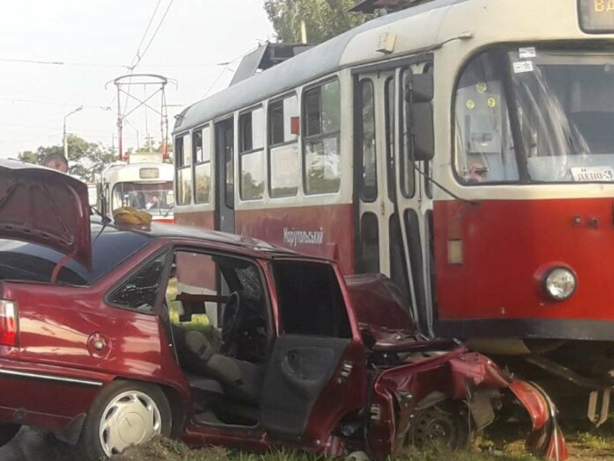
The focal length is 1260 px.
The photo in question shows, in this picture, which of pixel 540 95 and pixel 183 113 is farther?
pixel 183 113

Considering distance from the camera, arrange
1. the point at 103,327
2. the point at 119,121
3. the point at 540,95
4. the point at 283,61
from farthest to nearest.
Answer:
the point at 119,121, the point at 283,61, the point at 540,95, the point at 103,327

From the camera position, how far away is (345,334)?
27.4 feet

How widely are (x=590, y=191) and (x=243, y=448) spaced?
9.57 feet

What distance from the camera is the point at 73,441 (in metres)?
7.37

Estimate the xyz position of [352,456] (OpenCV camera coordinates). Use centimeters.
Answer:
(28, 142, 790)

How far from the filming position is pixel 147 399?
7.61 m

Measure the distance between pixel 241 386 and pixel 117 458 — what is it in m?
1.24

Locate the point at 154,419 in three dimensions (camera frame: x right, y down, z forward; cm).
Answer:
(-93, 116, 763)

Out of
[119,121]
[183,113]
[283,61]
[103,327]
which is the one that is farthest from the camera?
[119,121]

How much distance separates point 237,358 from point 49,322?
2.07 metres

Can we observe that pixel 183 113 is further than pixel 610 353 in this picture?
Yes

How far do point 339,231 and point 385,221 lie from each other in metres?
0.99

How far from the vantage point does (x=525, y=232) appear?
8669 millimetres

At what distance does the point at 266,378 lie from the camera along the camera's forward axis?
7979 mm

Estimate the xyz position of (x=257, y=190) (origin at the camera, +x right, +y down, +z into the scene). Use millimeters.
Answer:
(-562, -453, 14262)

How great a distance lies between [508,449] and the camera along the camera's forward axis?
30.1 feet

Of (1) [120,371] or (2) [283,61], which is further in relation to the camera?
(2) [283,61]

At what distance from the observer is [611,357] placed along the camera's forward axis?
9.31 meters

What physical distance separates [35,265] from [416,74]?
3.45 metres

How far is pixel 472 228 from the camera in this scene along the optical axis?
8.99 meters

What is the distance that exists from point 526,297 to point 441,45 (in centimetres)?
203

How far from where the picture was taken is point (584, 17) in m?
9.03
